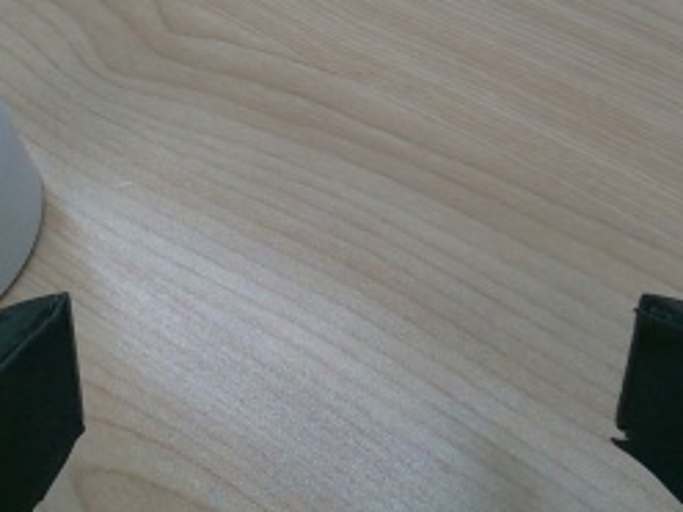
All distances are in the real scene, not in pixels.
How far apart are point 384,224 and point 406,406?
49 millimetres

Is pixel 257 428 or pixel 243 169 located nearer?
pixel 257 428

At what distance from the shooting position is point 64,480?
0.122 meters

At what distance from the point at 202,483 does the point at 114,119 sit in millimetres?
110

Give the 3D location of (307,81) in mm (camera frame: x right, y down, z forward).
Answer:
(-11, -53, 185)

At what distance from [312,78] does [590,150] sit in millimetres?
83

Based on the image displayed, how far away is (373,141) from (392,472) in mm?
91

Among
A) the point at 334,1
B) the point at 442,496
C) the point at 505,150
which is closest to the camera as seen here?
the point at 442,496

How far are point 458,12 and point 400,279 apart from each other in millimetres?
105

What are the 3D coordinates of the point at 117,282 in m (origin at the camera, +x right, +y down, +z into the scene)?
(-0.057, 0.007, 0.147)

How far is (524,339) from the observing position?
14.2 cm

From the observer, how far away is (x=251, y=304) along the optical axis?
145mm

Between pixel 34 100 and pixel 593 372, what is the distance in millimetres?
172

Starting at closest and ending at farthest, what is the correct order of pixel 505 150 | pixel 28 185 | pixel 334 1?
pixel 28 185 → pixel 505 150 → pixel 334 1

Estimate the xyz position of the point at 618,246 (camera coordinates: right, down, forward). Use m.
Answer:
(0.069, -0.002, 0.157)

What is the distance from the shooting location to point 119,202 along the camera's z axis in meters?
0.159

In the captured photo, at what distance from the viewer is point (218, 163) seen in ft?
0.548

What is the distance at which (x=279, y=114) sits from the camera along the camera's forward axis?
177 millimetres

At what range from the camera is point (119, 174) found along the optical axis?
164mm

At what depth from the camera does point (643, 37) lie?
19.9 centimetres

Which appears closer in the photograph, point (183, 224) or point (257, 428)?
point (257, 428)

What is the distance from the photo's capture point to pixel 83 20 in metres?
0.197
